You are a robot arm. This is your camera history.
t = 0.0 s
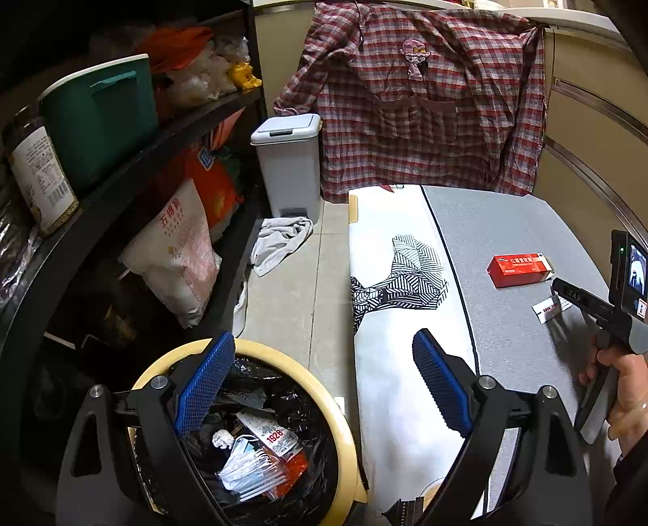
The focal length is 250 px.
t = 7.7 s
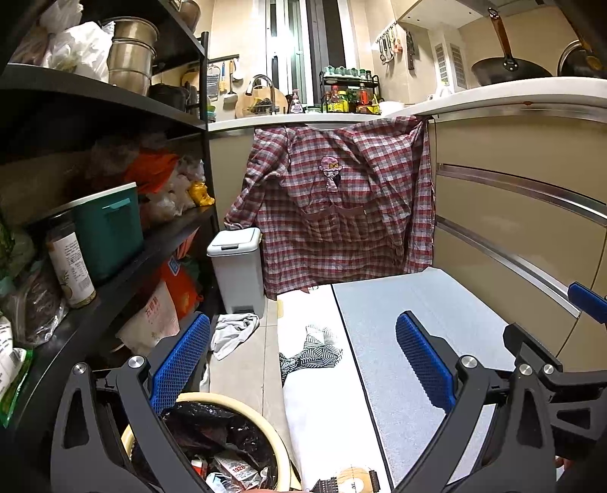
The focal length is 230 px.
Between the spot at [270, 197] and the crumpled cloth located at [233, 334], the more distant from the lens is the spot at [270, 197].
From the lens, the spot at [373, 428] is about 23 centimetres away.
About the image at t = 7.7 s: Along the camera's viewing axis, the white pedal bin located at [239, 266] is 84 centimetres out.
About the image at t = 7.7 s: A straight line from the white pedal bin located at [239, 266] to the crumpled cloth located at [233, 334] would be 27 centimetres long.
